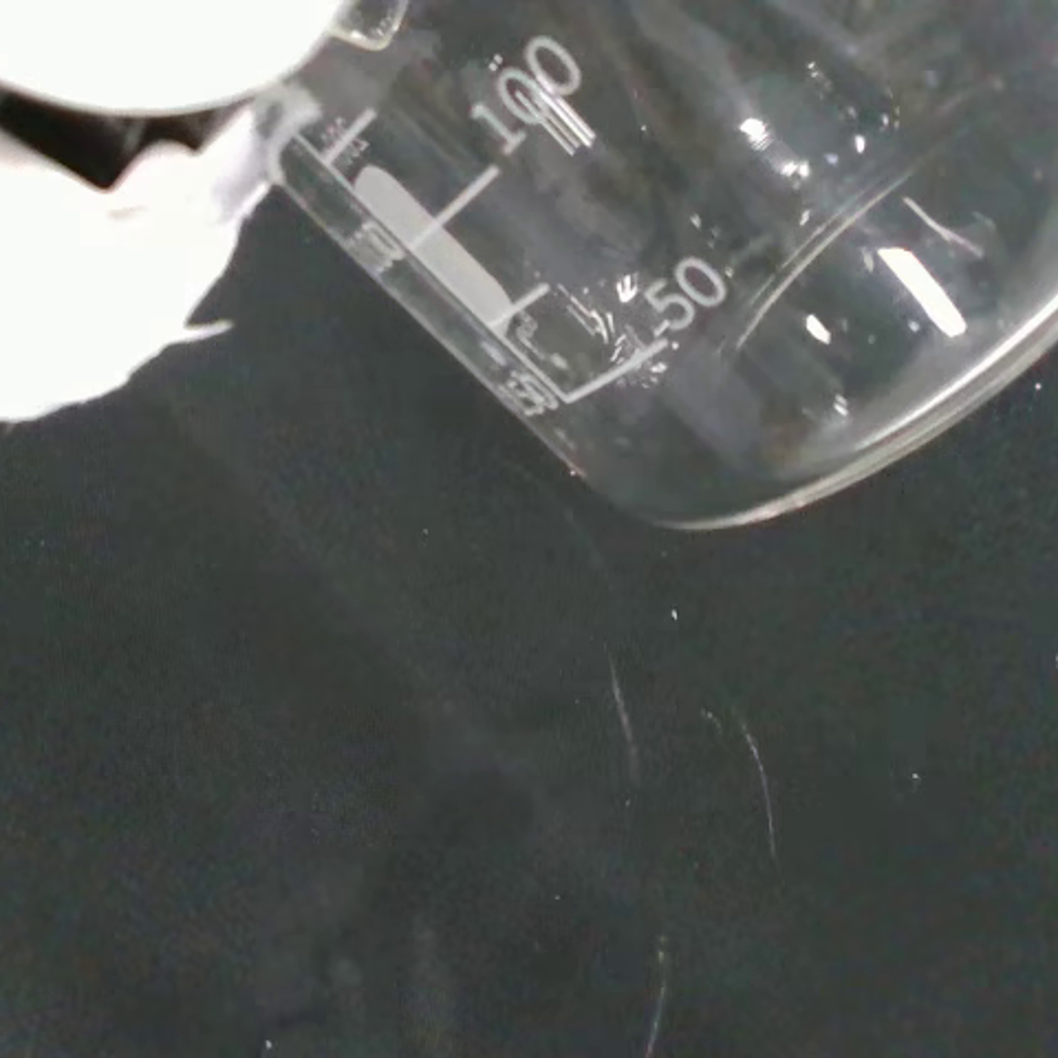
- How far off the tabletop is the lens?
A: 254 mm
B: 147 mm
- A
